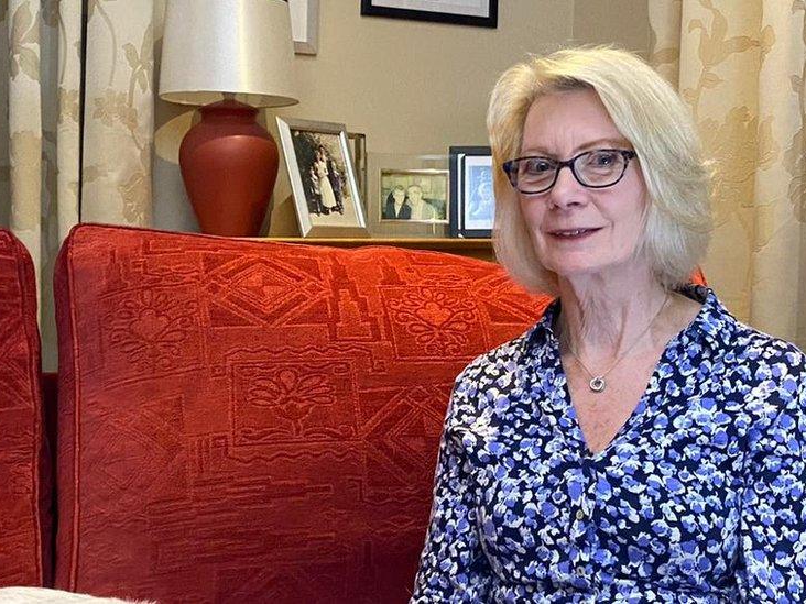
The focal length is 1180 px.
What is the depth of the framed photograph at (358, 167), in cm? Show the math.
Edges: (352, 132), (364, 202)
True span ≈ 17.5 cm
Span in pixels = √((364 - 352)² + (202 - 132)²) = 71 px
Depth = focal length · true span / span in pixels = 1180 · 17.5 / 71 = 290.8 cm
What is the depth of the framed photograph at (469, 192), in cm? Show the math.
Edges: (471, 146), (471, 238)
True span ≈ 21.9 cm
Span in pixels = 238 - 146 = 92 px
Depth = focal length · true span / span in pixels = 1180 · 21.9 / 92 = 280.9 cm
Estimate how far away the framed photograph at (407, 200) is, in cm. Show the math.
Edges: (407, 154), (407, 238)
True span ≈ 20.6 cm
Span in pixels = 238 - 154 = 84 px
Depth = focal length · true span / span in pixels = 1180 · 20.6 / 84 = 289.4 cm
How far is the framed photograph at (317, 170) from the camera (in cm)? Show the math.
Edges: (310, 121), (335, 236)
True span ≈ 27.6 cm
Span in pixels = √((335 - 310)² + (236 - 121)²) = 118 px
Depth = focal length · true span / span in pixels = 1180 · 27.6 / 118 = 276.0 cm
